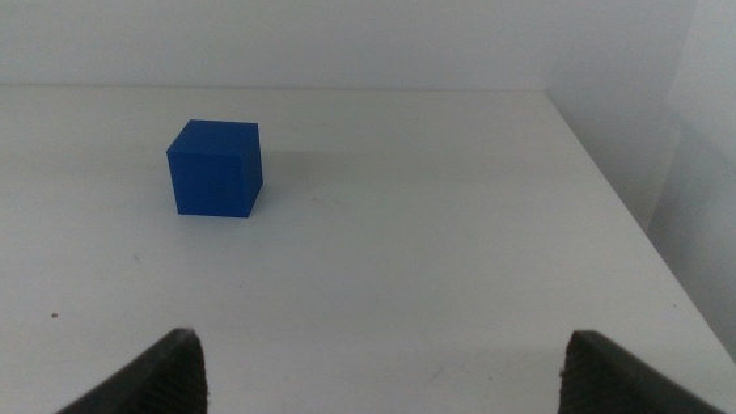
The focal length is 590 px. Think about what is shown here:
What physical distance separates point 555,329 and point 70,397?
10.32 inches

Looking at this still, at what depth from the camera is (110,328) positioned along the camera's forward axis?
33.4 cm

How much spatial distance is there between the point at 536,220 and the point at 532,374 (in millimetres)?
150

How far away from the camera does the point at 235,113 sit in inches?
22.79

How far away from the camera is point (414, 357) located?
0.323 meters

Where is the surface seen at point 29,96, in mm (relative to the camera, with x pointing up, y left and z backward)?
(110, 338, -588)

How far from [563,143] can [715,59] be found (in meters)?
0.171

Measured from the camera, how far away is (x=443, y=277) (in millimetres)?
380

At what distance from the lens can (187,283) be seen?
367mm

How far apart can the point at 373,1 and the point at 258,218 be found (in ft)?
0.929

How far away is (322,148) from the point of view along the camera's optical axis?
52.5 centimetres

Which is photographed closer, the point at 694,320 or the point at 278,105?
the point at 694,320

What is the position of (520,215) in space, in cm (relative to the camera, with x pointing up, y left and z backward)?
(-0.6, -11.3, -44.4)

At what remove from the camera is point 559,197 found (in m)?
0.467

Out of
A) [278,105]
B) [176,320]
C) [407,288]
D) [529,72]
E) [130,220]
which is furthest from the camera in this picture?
[529,72]

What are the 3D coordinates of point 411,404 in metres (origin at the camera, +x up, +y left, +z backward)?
(-0.098, -0.022, -0.297)

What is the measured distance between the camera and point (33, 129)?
1.739 ft

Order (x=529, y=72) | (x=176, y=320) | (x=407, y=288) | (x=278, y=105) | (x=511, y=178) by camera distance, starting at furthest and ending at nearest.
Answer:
(x=529, y=72) → (x=278, y=105) → (x=511, y=178) → (x=407, y=288) → (x=176, y=320)

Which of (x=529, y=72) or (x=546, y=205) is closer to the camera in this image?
(x=546, y=205)

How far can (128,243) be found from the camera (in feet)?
1.306

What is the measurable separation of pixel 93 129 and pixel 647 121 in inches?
22.80

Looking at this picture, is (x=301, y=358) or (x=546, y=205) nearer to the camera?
(x=301, y=358)

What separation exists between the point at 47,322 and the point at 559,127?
1.514 ft
